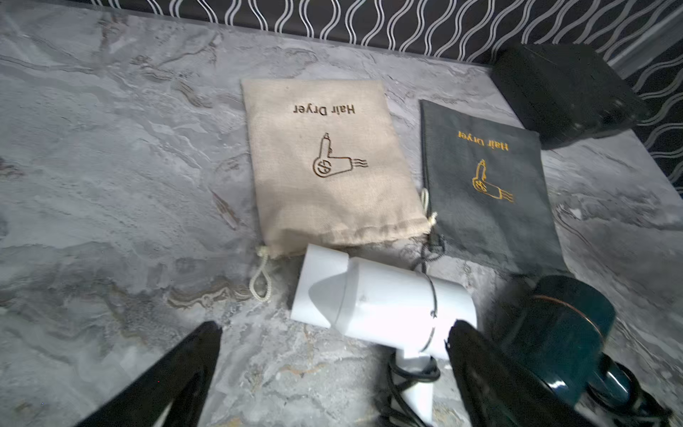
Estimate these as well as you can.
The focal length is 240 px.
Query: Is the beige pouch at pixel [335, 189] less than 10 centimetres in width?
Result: No
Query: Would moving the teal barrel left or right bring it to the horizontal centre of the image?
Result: Left
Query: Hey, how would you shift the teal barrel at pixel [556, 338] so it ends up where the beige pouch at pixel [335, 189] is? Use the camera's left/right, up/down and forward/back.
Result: Left by 20.8 centimetres, then up by 13.7 centimetres, then forward by 7.8 centimetres
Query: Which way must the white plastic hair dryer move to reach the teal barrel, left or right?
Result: Right
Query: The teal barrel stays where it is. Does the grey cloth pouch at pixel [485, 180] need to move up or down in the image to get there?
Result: Down
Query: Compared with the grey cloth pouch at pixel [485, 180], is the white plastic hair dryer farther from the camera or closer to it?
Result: Closer
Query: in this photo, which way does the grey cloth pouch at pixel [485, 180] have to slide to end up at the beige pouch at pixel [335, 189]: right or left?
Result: Left
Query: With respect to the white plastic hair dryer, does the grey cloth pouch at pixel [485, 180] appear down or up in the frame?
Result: Up
